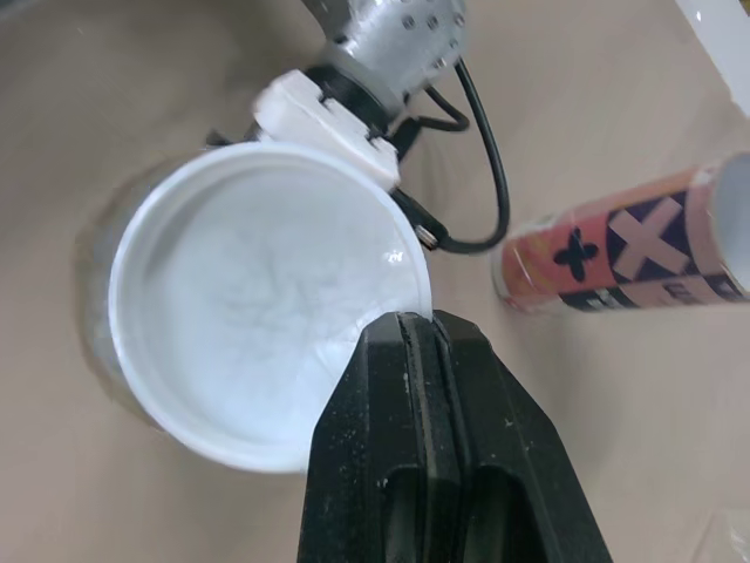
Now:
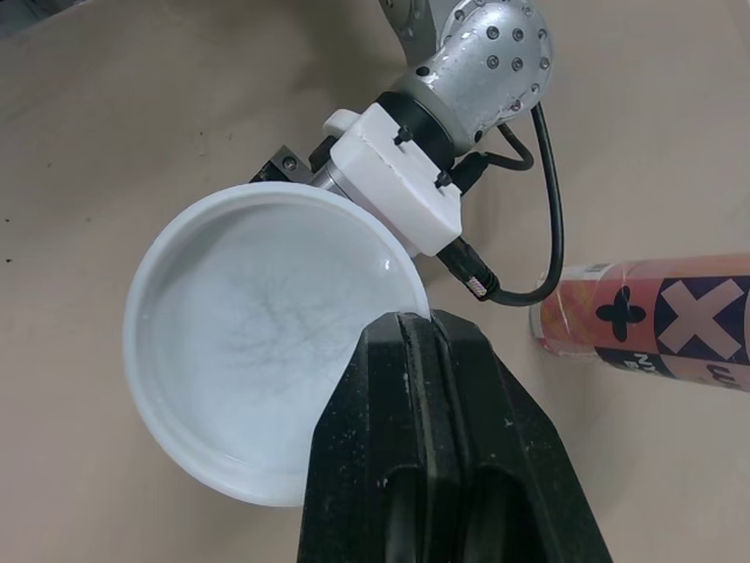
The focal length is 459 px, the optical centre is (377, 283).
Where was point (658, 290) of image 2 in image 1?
[605, 223]
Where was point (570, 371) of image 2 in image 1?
[542, 326]
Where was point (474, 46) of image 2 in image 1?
[387, 10]
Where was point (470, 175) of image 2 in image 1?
[406, 138]
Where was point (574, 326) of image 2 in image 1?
[536, 278]
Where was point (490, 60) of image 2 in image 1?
[405, 20]
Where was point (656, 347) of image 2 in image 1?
[613, 279]
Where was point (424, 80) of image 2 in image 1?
[344, 47]
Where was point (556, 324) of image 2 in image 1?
[519, 280]
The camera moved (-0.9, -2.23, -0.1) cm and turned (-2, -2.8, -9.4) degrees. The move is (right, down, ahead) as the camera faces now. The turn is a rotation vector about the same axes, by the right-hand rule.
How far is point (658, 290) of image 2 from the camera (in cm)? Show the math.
Same point in image 1: (605, 223)
Lens distortion: small
Corrected for the turn = (605, 223) rotated by (2, 2.8, 9.4) degrees = (643, 246)
Disparity in y = 246 - 290 = -44 px
Pixels from centre = 246 - 283 = -37 px
Depth = (focal length × move down - pixels from centre × move ahead) / disparity = (459 × (-2.23) - (-37) × (-0.1)) / (-44) = (-1023.57 - 3.7) / (-44) = -1027.27 / (-44) = 23.3 cm
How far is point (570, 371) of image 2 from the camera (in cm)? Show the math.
Same point in image 1: (542, 326)
Lens distortion: small
Corrected for the turn = (542, 326) rotated by (2, 2.8, 9.4) degrees = (559, 339)
Disparity in y = 339 - 371 = -32 px
Pixels from centre = 339 - 283 = 56 px
Depth = (focal length × move down - pixels from centre × move ahead) / disparity = (459 × (-2.23) - 56 × (-0.1)) / (-32) = (-1023.57 - (-5.6)) / (-32) = -1017.97 / (-32) = 31.8 cm
